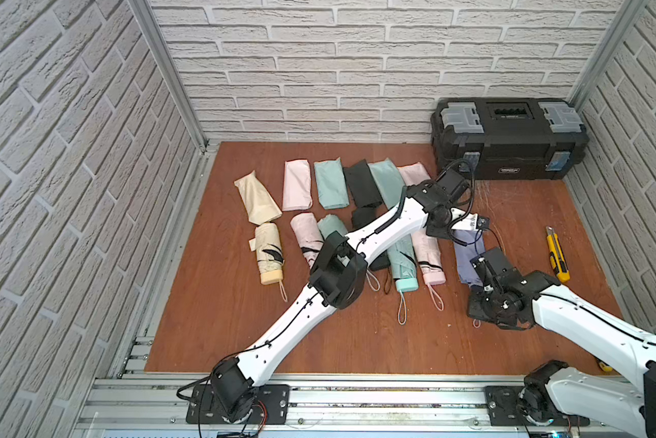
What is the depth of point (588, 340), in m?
0.518
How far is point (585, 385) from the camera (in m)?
0.584
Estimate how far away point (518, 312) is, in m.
0.621
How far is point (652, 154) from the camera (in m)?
0.843
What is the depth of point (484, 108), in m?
1.083
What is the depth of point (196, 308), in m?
0.886
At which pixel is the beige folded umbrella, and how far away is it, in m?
(266, 244), 0.947 m
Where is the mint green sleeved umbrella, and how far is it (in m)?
(330, 180), 1.117 m
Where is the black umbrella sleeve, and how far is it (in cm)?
(362, 188), 109.8 cm
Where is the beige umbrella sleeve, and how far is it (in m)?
(260, 206), 1.040 m
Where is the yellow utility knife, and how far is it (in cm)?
(556, 257), 95.6 cm
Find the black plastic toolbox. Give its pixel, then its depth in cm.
(528, 138), 102.0 cm
